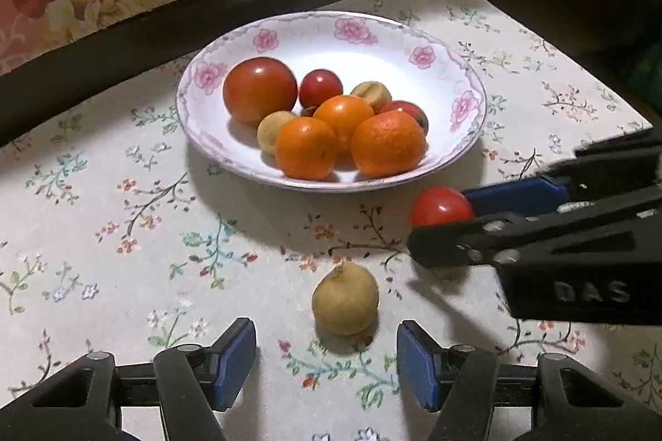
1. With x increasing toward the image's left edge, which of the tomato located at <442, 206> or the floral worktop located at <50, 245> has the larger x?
the floral worktop
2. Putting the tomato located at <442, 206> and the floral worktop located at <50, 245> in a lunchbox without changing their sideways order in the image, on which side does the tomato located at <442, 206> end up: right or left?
right
